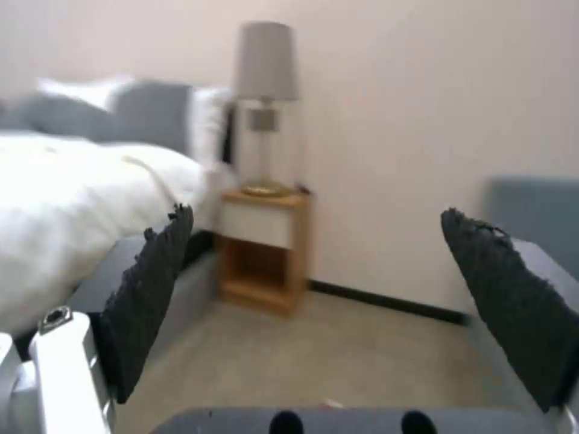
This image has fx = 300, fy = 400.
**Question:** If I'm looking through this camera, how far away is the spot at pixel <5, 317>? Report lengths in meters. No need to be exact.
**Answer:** 0.67 meters

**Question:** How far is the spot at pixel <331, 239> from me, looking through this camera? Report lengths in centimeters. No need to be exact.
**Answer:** 162 centimeters

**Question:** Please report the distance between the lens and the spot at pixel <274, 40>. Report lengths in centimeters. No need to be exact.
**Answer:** 128 centimeters

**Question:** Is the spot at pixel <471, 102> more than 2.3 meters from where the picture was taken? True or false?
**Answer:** false

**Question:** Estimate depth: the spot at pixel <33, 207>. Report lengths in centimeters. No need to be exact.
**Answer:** 73 centimeters

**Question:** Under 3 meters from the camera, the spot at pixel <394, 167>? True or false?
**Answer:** true

